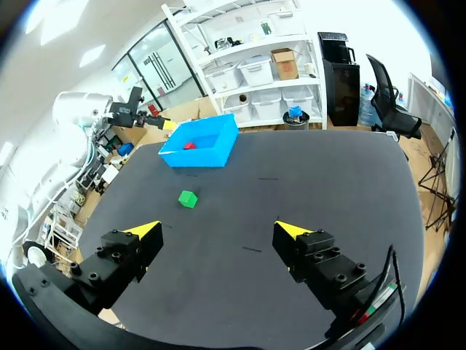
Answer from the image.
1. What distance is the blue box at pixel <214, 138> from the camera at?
21 inches.
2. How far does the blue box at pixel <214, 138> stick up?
3 inches.
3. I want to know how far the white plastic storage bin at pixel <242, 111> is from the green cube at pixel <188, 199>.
55 inches.
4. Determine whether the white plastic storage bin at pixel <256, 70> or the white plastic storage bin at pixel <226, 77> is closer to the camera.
The white plastic storage bin at pixel <256, 70>.
